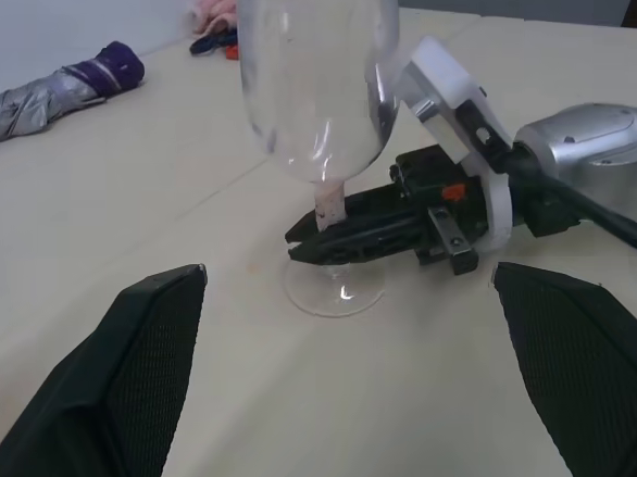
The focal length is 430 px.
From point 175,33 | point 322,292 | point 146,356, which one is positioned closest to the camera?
point 146,356

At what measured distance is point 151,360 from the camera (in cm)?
7.0

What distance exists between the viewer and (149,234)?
0.321m

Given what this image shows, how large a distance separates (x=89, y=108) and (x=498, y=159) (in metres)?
0.497

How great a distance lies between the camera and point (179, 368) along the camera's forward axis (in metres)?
0.083

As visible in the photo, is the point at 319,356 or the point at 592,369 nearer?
the point at 592,369

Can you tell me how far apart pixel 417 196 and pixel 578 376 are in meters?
0.154

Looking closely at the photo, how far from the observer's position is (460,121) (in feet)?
0.594

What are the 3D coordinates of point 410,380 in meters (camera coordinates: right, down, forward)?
(0.046, 0.072, 0.215)

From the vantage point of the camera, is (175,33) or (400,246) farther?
(175,33)

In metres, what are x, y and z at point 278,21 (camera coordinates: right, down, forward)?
(-0.015, -0.084, 0.165)

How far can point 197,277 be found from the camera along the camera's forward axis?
0.311 ft

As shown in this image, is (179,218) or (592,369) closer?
(592,369)

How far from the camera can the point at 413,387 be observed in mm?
212

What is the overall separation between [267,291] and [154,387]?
0.646 feet

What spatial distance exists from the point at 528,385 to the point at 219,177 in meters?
0.321

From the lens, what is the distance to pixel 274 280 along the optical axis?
0.898 ft

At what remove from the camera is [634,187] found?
0.204m

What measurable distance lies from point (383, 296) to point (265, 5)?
0.165 meters

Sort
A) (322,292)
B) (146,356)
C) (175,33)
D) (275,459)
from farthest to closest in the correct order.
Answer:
(175,33) > (322,292) > (275,459) > (146,356)

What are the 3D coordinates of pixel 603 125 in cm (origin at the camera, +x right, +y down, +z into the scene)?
(13.8, -5.5, 20.7)

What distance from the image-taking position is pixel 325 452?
192mm

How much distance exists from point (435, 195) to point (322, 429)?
0.418ft
